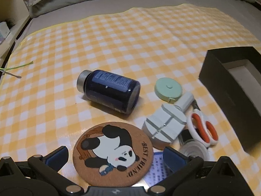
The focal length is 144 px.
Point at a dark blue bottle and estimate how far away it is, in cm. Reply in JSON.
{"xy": [109, 91], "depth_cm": 19.4}
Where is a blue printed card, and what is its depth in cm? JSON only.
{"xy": [158, 169], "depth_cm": 15.5}
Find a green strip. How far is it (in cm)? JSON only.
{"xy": [10, 68], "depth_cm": 32.2}
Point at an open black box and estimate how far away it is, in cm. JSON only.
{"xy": [231, 93], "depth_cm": 17.4}
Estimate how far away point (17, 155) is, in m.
0.189
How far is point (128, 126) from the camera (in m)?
0.194
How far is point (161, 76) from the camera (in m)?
0.266
